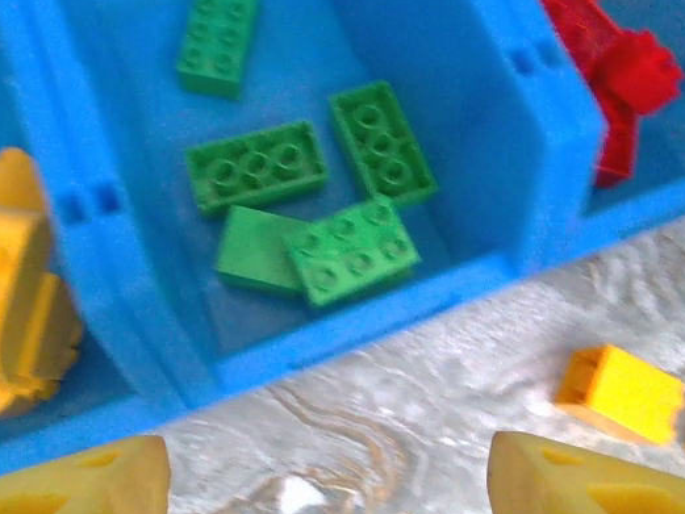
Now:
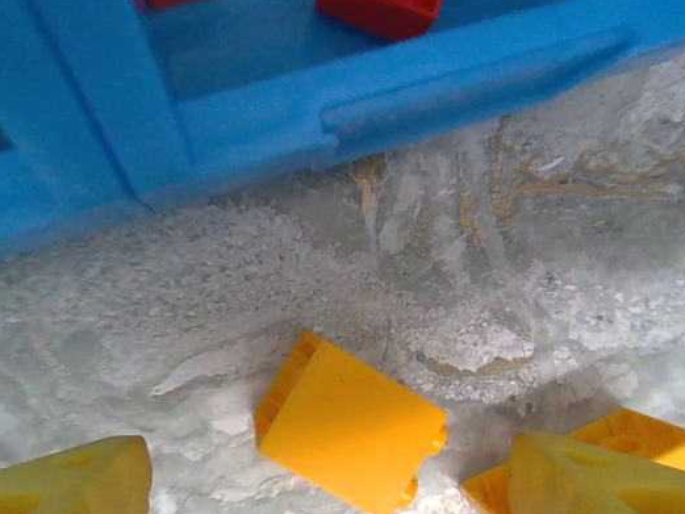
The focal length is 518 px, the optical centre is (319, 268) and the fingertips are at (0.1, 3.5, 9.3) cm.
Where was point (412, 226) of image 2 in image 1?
[622, 288]
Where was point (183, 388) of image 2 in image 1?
[509, 388]
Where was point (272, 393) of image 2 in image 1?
[566, 388]
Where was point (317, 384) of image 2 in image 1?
[616, 374]
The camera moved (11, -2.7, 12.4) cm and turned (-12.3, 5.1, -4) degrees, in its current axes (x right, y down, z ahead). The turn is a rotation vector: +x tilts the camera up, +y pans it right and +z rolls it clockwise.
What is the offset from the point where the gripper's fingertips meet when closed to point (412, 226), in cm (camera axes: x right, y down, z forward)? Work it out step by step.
Same point in image 1: (622, 288)
Lens distortion: small
Corrected for the turn = (622, 288) rotated by (12.3, -5.1, 4) degrees = (567, 196)
Disparity in x = 567 - 412 = 155 px
Pixels from centre = 567 - 319 = 248 px
Depth = (focal length * move right - pixels from centre * move ahead) / disparity = (518 * 11 - 248 * 12.4) / 155 = (5698 - 3075.2) / 155 = 2622.8 / 155 = 16.9 cm
Right of the camera = (x - centre x) * depth / focal length = (412 - 319) * 16.9 / 518 = 3.0 cm
Down from the camera = (y - centre y) * depth / focal length = (226 - 268) * 16.9 / 518 = -1.4 cm
Offset = (right, down, depth) - fingertips = (3.0, -1.4, 16.9) - (0.1, 3.5, 9.3) = (2.9, -4.9, 7.6) cm
Between the fingers? no
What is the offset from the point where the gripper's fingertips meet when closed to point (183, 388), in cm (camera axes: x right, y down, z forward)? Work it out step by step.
Same point in image 1: (509, 388)
Lens distortion: small
Corrected for the turn = (509, 388) rotated by (12.3, -5.1, 4) degrees = (449, 284)
Disparity in x = 449 - 183 = 266 px
Pixels from centre = 449 - 319 = 130 px
Depth = (focal length * move right - pixels from centre * move ahead) / disparity = (518 * 11 - 130 * 12.4) / 266 = (5698 - 1612) / 266 = 4086 / 266 = 15.4 cm
Right of the camera = (x - centre x) * depth / focal length = (183 - 319) * 15.4 / 518 = -4.0 cm
Down from the camera = (y - centre y) * depth / focal length = (388 - 268) * 15.4 / 518 = 3.6 cm
Offset = (right, down, depth) - fingertips = (-4.0, 3.6, 15.4) - (0.1, 3.5, 9.3) = (-4.1, 0.1, 6.1) cm
Between the fingers? no
